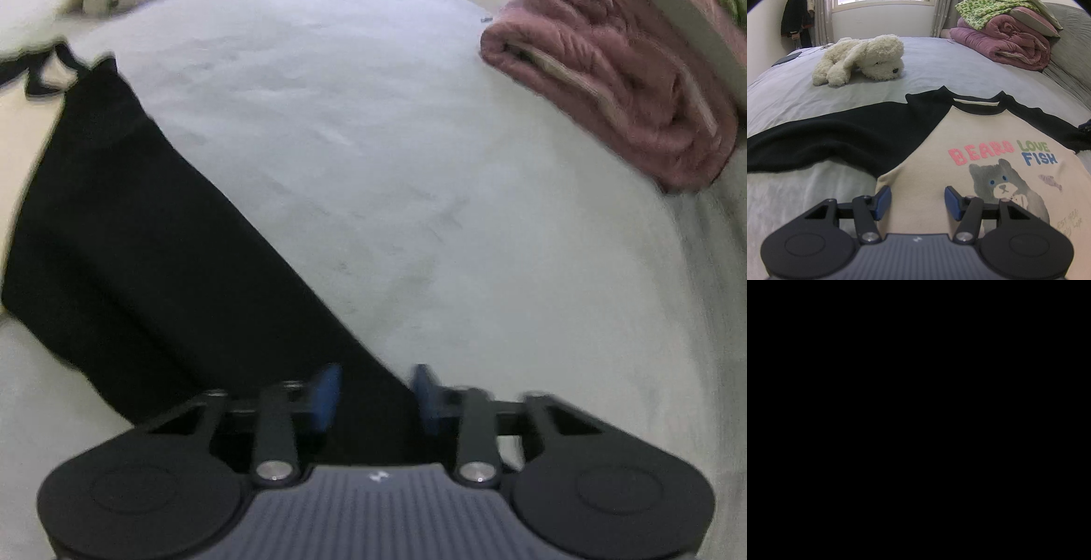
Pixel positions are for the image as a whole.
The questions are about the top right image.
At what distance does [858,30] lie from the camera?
1.720 meters

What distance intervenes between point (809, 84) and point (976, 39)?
0.919 metres

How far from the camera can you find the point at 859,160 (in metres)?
0.184

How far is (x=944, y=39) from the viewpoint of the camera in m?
1.061

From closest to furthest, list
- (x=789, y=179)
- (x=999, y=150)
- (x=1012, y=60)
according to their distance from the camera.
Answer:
(x=789, y=179) → (x=999, y=150) → (x=1012, y=60)

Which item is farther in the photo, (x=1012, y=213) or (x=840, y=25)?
(x=840, y=25)

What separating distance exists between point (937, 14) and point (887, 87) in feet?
6.962

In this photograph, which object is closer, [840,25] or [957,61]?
[957,61]

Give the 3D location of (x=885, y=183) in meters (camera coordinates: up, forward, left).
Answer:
(-0.033, 0.168, 0.034)

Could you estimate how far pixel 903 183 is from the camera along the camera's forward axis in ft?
0.566

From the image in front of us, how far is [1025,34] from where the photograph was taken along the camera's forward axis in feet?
1.919

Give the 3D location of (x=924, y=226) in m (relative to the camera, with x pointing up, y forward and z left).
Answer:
(-0.072, 0.143, -0.007)

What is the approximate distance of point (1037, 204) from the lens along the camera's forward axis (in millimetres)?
157

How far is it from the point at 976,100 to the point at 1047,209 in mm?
252

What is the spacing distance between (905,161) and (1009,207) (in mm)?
129

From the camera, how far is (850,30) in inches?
66.54

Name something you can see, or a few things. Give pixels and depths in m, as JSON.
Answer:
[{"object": "white plush dog", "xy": [863, 57], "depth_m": 0.326}, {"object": "grey bed", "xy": [790, 90], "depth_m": 0.354}, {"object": "cream shirt", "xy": [962, 137], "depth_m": 0.232}]

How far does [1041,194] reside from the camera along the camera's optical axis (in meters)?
0.163
